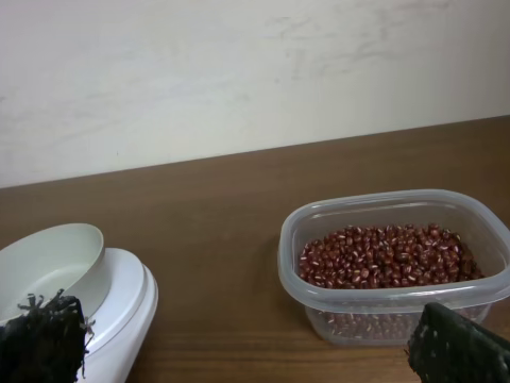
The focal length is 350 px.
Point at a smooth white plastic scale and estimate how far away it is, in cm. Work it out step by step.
Position in the image: (123, 315)
Edge pixels: (95, 314), (148, 326)
Size in pixels = sqrt((148 - 95)**2 + (326 - 314)**2) = 54 px
True size ~ 4.6 cm
Depth = focal length * true size / size in pixels = 350 * 4.6 / 54 = 29.8 cm
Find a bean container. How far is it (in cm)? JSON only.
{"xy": [357, 317], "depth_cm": 23.2}
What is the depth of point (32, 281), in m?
0.328
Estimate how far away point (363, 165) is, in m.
0.507
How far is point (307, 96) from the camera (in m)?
0.575
